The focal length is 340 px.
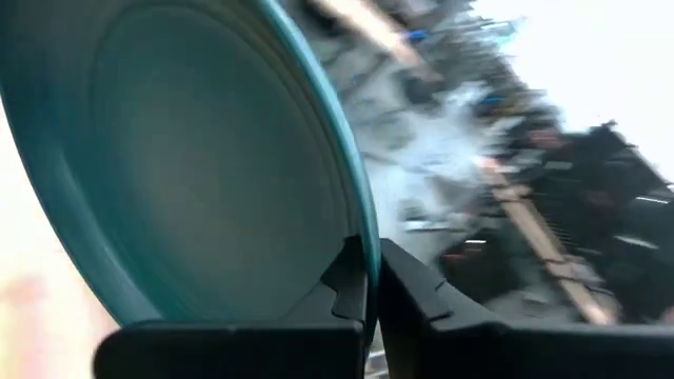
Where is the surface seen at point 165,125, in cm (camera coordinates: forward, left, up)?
(15.6, 8.0, 3.0)

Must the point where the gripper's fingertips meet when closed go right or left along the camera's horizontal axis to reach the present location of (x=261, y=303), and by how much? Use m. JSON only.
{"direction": "left", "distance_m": 0.045}

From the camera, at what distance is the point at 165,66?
0.142 m

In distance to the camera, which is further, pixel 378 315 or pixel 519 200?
pixel 519 200

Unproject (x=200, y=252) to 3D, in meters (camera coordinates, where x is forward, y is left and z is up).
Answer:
(0.168, 0.069, -0.030)

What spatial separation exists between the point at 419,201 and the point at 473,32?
5.865 ft

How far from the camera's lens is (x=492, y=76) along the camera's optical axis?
11.316 ft

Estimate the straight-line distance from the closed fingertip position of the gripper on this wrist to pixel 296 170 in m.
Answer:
0.040

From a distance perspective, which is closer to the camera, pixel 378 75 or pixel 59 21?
pixel 59 21

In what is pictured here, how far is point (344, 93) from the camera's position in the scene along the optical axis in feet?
11.087

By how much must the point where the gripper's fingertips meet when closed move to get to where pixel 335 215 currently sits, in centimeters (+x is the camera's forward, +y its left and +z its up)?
(0.9, 1.2, 1.0)

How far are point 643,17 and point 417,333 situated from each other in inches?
148.99

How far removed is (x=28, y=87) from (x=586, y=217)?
2.765 m

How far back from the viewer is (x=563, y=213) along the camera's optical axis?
2268 mm

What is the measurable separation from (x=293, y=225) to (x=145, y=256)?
0.335ft

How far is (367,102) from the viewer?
3.571 m

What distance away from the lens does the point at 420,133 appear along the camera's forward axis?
3.801 meters

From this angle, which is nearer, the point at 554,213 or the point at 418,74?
the point at 554,213

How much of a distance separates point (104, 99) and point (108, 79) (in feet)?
0.038

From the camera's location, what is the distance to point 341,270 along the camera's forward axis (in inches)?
3.14

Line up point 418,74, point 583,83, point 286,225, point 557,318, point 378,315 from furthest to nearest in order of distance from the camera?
point 418,74, point 583,83, point 557,318, point 286,225, point 378,315

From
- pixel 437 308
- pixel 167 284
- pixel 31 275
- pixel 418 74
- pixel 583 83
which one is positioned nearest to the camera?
pixel 437 308

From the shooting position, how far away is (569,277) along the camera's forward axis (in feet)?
6.641

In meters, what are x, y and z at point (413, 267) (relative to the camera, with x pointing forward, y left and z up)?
(0.081, -0.017, -0.018)

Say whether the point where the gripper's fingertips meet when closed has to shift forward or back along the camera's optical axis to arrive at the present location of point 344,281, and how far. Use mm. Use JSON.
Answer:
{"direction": "back", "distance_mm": 36}

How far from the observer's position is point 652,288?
2.219m

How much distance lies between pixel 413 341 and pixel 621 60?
3.646 m
